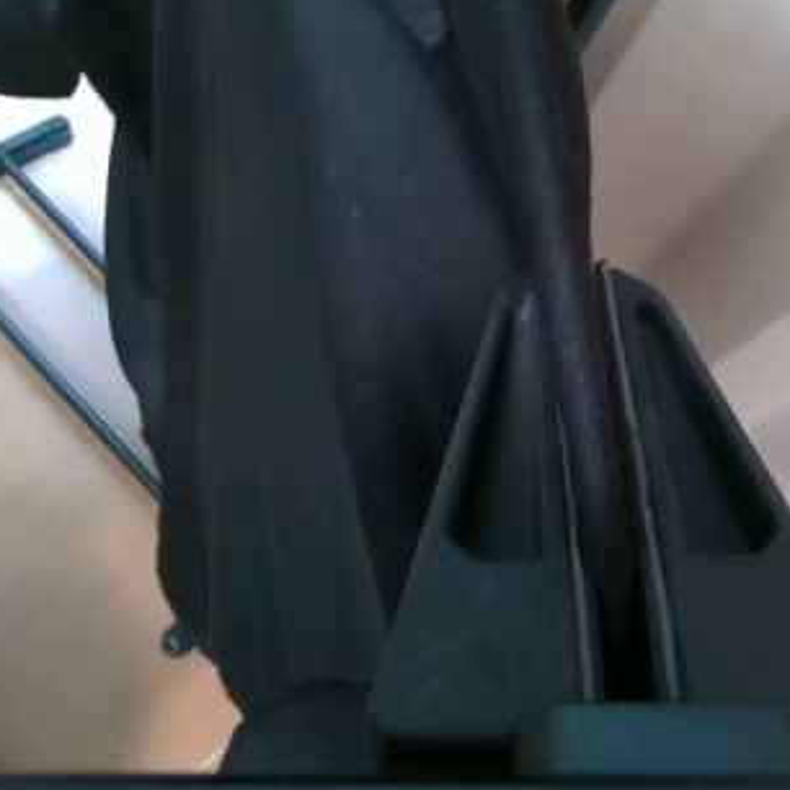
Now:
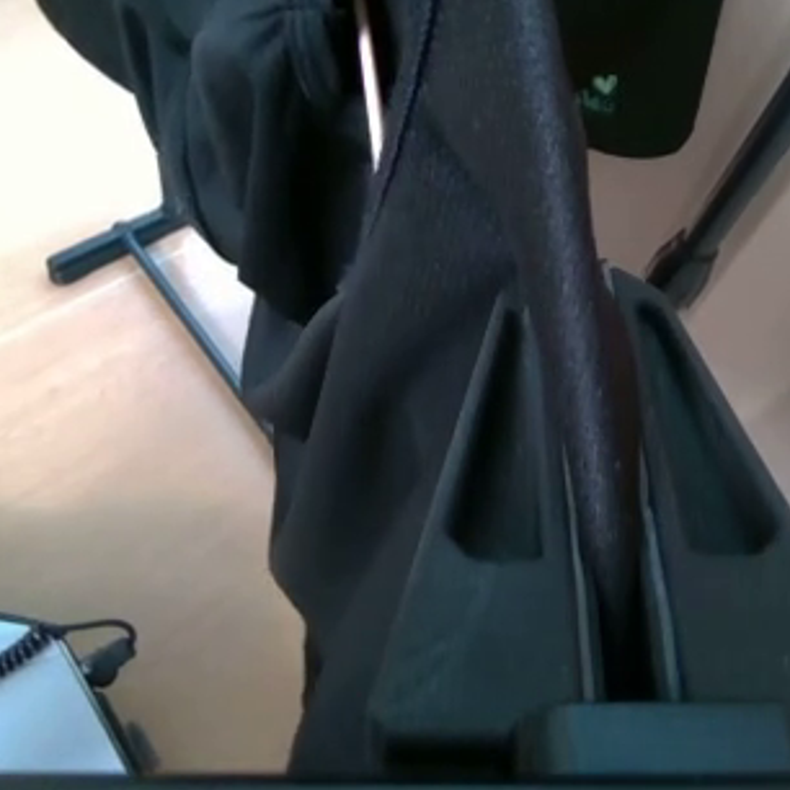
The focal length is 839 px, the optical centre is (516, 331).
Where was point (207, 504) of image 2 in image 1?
[11, 484]
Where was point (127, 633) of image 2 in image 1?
out of view
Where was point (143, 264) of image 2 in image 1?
out of view
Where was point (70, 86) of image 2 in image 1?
out of view
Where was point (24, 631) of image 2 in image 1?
out of view
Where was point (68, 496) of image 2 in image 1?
out of view
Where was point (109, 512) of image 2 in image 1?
out of view
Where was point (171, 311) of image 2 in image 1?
out of view
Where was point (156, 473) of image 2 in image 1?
out of view
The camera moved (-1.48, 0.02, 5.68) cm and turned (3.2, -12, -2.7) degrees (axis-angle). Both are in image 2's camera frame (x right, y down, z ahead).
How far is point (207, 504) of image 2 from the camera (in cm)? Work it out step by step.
Match in image 1: (11, 484)
Lens distortion: small
Without the rotation = (11, 484) rotated by (-3.2, 12, 2.7) degrees = (216, 498)
Parallax in x = 216 - 207 = 9 px, too small to triangulate
Depth by eye: about 115.3 cm
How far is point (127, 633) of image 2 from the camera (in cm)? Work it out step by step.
Match in image 1: out of view, so can't triangulate
Depth by eye: about 86.6 cm
